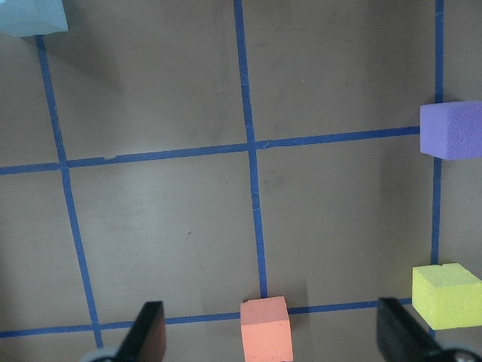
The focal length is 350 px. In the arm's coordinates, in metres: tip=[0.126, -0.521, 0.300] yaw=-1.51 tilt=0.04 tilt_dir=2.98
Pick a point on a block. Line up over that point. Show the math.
Block: pixel (446, 290)
Going straight down, the gripper lands at: (254, 190)
Error right in the picture ≈ 0.229 m
Error up in the picture ≈ -0.119 m
Picture right, in the arm's axes = (cos(yaw), sin(yaw)) = (cos(-1.51), sin(-1.51)) = (0.061, -0.998)
Picture up, in the arm's axes = (-sin(yaw), cos(yaw)) = (0.998, 0.061)
Move = error right × picture right + error up × picture up = 0.229 × (0.061, -0.998) + (-0.119) × (0.998, 0.061) = (-0.105, -0.236) m
New position = tip + move = (0.126, -0.521) + (-0.105, -0.236) = (0.021, -0.757) m
Distance to move = √((-0.105)² + (-0.236)²) = 0.258 m
Lined up to begin with (within 0.02 m)? 0.258 ≥ 0.02, so no
